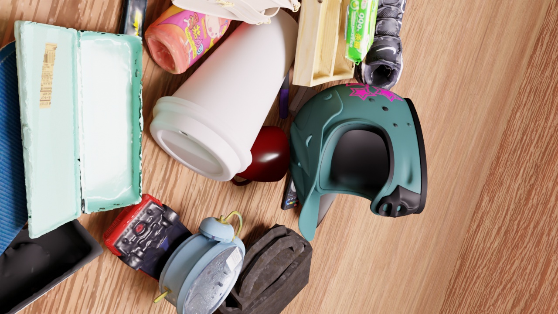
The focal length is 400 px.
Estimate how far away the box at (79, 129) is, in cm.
39.0
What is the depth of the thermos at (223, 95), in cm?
51.4
